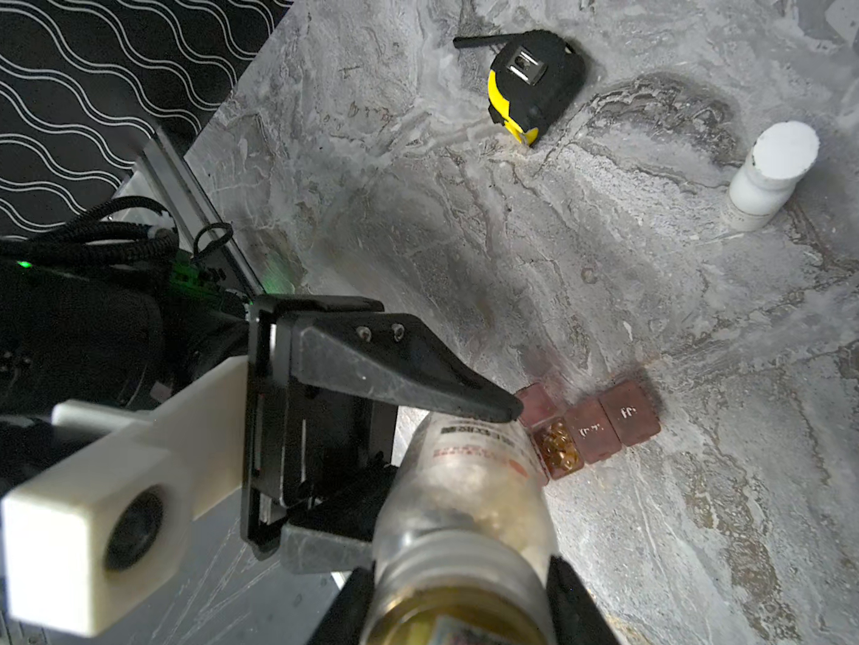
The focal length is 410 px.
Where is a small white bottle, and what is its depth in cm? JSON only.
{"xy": [785, 150], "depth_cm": 22.6}
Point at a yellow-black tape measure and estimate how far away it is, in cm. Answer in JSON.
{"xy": [537, 67], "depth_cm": 32.7}
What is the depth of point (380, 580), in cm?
8.3
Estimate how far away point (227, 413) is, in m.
0.149
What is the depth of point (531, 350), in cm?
33.9
